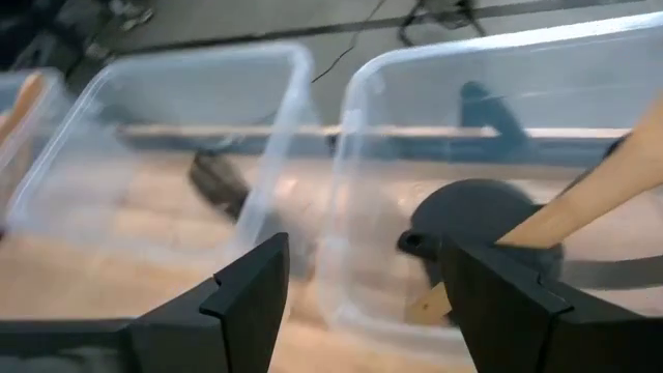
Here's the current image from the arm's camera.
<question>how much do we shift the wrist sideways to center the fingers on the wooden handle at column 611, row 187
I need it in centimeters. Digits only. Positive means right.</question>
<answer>15.4</answer>
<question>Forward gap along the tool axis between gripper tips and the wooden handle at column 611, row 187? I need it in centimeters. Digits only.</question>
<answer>9.2</answer>
